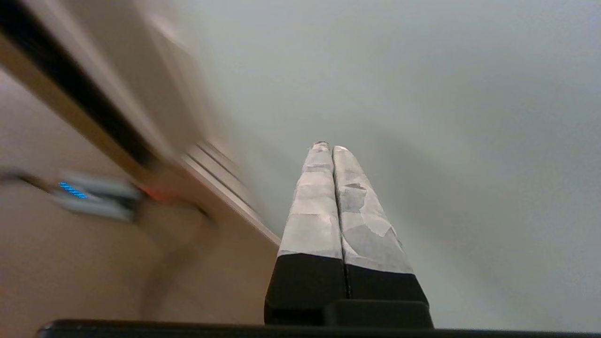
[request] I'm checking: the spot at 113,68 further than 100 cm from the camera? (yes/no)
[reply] No
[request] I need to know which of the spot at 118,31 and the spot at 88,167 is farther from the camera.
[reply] spot at 88,167
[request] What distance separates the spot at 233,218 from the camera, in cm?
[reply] 100.9
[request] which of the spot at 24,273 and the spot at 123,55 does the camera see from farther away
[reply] spot at 24,273
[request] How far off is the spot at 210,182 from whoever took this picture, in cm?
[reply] 99.4
